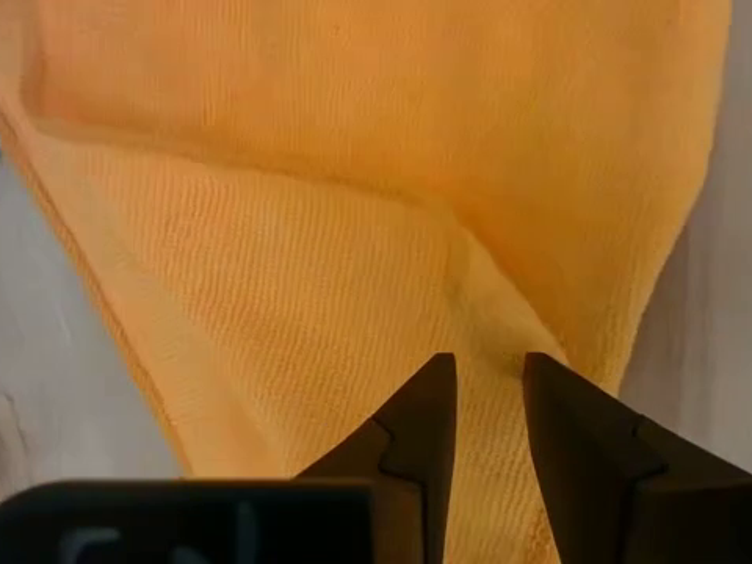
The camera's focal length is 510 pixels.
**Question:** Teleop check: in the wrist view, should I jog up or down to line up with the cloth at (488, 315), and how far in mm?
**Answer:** up by 4

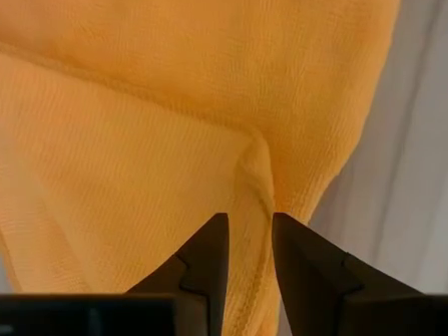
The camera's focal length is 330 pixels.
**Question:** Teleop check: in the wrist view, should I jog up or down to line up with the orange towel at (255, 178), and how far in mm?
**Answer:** up by 5

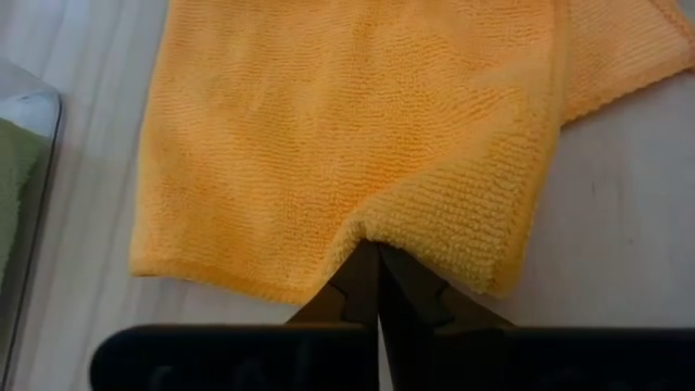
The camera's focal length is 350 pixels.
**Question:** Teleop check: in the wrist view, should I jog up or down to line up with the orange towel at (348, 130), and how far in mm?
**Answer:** up by 34

